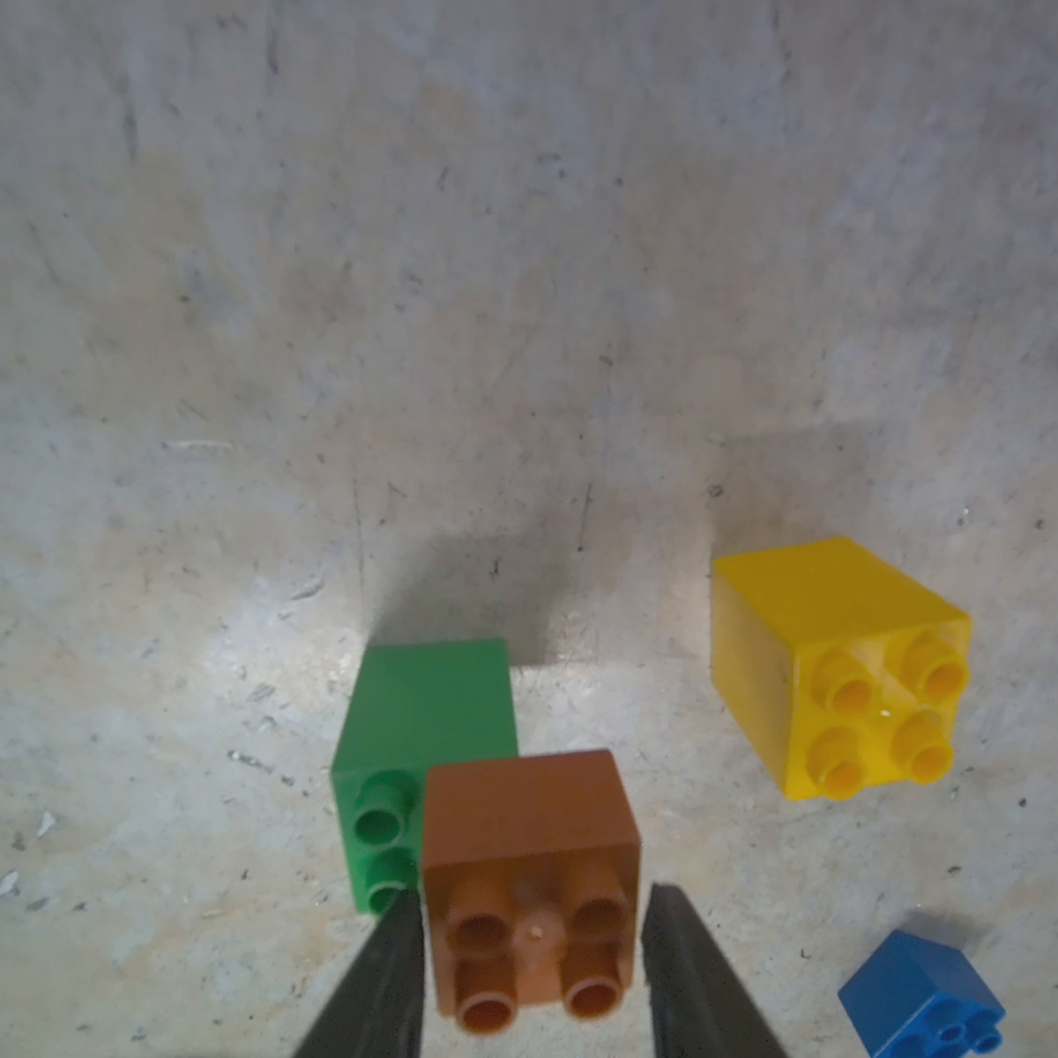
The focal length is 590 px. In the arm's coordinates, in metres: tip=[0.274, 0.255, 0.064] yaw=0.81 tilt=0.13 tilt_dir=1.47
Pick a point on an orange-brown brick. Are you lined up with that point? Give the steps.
Orange-brown brick: at (528, 823)
Where the gripper would land: (548, 900)
Offset right in the image ≈ -0.003 m
Offset up in the image ≈ 0.016 m
Image right, in the arm's axes = (cos(yaw), sin(yaw)) = (cos(0.81), sin(0.81)) = (0.689, 0.724)
Image up, in the arm's axes = (-sin(yaw), cos(yaw)) = (-0.724, 0.689)
Move = offset right * image right + offset up * image up = -0.003 * (0.689, 0.724) + 0.016 * (-0.724, 0.689) = (-0.014, 0.009) m
Target = tip + move = (0.274, 0.255) + (-0.014, 0.009) = (0.260, 0.264) m
Distance to move = sqrt((-0.014)^2 + 0.009^2) = 0.017 m
Lined up (within 0.02 m)? 0.017 < 0.02, so yes
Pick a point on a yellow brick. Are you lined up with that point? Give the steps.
Yellow brick: at (808, 641)
Where the gripper would land: (548, 900)
Offset right in the image ≈ 0.046 m
Offset up in the image ≈ 0.033 m
Image right, in the arm's axes = (cos(yaw), sin(yaw)) = (cos(0.81), sin(0.81)) = (0.689, 0.724)
Image up, in the arm's axes = (-sin(yaw), cos(yaw)) = (-0.724, 0.689)
Move = offset right * image right + offset up * image up = 0.046 * (0.689, 0.724) + 0.033 * (-0.724, 0.689) = (0.008, 0.056) m
Target = tip + move = (0.274, 0.255) + (0.008, 0.056) = (0.282, 0.311) m
Distance to move = sqrt(0.008^2 + 0.056^2) = 0.057 m
Lined up (within 0.02 m)? 0.057 >= 0.02, so no
